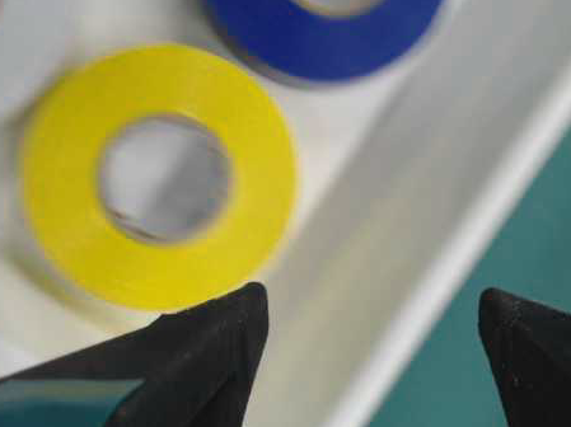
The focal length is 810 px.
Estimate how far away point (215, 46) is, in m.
0.239
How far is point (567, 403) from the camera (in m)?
0.112
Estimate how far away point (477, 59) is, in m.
0.254
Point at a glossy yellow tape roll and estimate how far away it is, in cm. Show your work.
Pixel: (179, 81)
Endpoints: (30, 223), (287, 132)
Size in pixels = √((287 - 30)² + (223 - 132)²) = 273 px
Real size ≈ 7.4 cm
Depth = focal length × real size / size in pixels = 810 × 7.4 / 273 = 22.0 cm
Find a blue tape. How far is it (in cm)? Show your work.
Pixel: (307, 45)
Endpoints: (219, 28), (426, 28)
Size in pixels = 426 - 219 = 207 px
Real size ≈ 6.0 cm
Depth = focal length × real size / size in pixels = 810 × 6.0 / 207 = 23.5 cm
